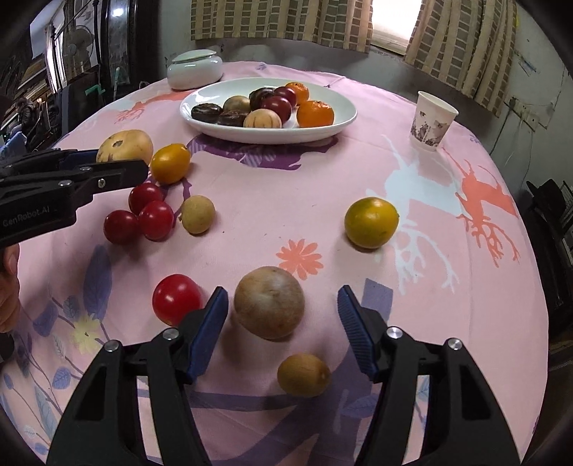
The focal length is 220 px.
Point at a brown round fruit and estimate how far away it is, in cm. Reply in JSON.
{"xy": [269, 298], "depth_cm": 10.6}
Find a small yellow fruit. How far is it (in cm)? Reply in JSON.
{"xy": [197, 209], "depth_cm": 14.9}
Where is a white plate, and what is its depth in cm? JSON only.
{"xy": [217, 93], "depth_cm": 31.5}
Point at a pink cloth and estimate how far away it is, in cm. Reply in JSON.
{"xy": [456, 271], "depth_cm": 14.8}
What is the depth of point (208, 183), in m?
0.195
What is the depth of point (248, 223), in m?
0.171
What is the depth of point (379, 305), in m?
0.136
